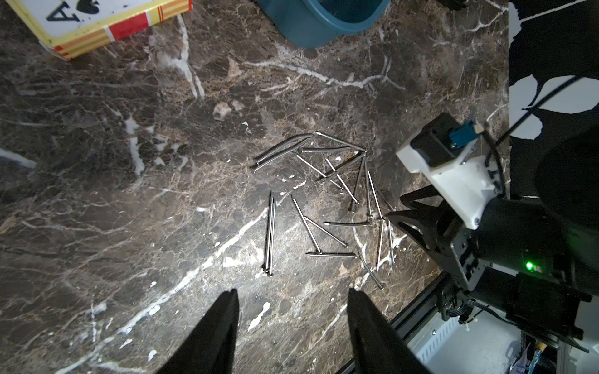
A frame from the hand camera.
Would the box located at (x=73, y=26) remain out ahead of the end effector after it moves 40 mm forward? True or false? True.
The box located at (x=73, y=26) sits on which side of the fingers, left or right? left
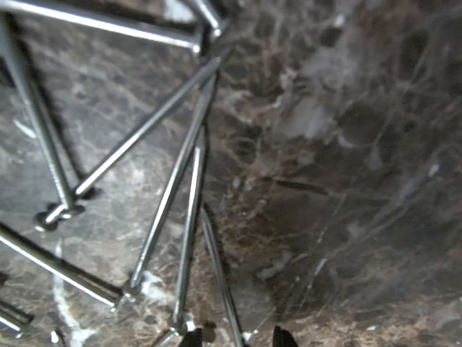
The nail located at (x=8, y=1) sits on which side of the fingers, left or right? left
